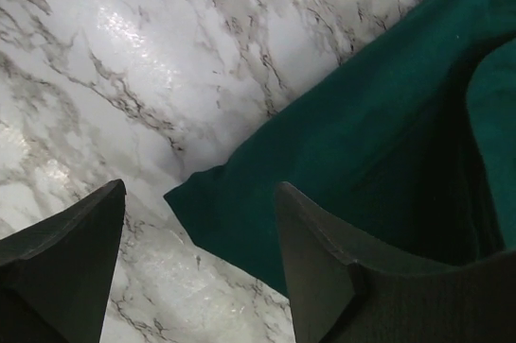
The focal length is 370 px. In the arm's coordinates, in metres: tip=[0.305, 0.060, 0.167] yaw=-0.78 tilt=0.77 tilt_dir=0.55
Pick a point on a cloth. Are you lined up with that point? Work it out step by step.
Cloth: pixel (400, 143)
Spot straight below the gripper: (162, 141)
Gap right in the picture ≈ 0.177 m
Gap up in the picture ≈ 0.000 m
Picture right, in the arm's axes = (cos(yaw), sin(yaw)) = (cos(-0.78), sin(-0.78)) = (0.711, -0.703)
Picture up, in the arm's axes = (-sin(yaw), cos(yaw)) = (0.703, 0.711)
Move = gap right × picture right + gap up × picture up = 0.177 × (0.711, -0.703) + 0.000 × (0.703, 0.711) = (0.126, -0.124) m
Target = tip + move = (0.305, 0.060) + (0.126, -0.124) = (0.431, -0.064) m
Length of the move = √(0.126² + (-0.124)²) = 0.177 m
Lined up (within 0.02 m)? 0.177 ≥ 0.02, so no
